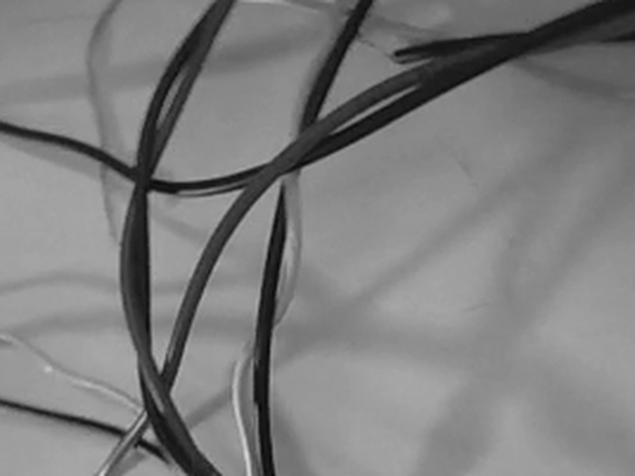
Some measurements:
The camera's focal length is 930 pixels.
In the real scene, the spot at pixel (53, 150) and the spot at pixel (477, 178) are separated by 10.6 centimetres, point to point.
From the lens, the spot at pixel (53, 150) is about 23.0 centimetres away.
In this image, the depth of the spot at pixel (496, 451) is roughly 19.1 centimetres.
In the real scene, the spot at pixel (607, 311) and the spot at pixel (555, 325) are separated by 1.0 centimetres, point to point.
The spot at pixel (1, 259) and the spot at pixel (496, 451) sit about 13.4 centimetres from each other.
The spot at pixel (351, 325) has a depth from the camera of 20.2 centimetres.
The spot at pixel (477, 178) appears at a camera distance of 19.0 centimetres.
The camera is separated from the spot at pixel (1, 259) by 23.9 centimetres.
